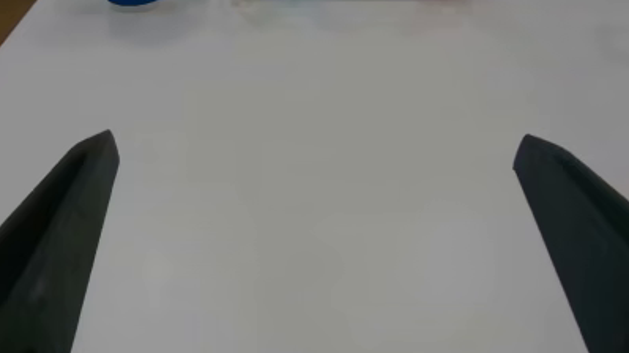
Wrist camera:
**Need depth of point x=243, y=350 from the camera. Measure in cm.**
24.1 cm or so.

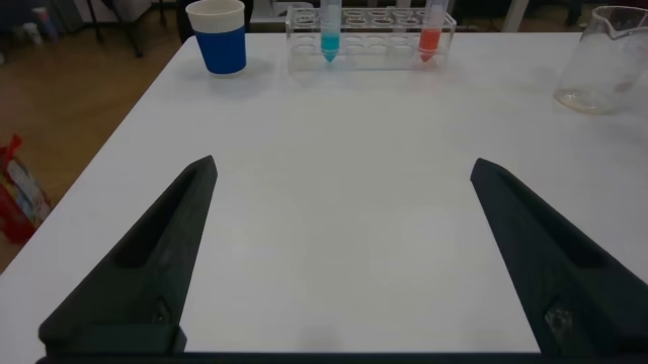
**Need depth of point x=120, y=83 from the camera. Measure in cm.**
198.9 cm or so.

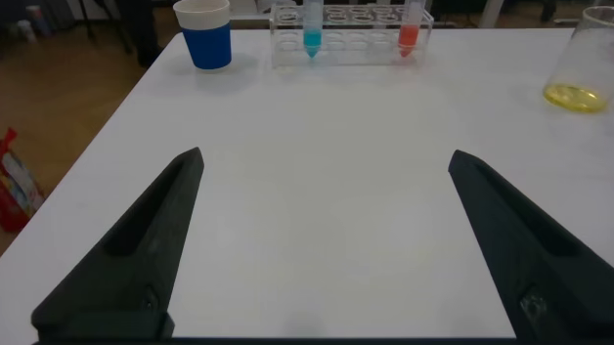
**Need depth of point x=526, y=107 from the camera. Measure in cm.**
42.2 cm or so.

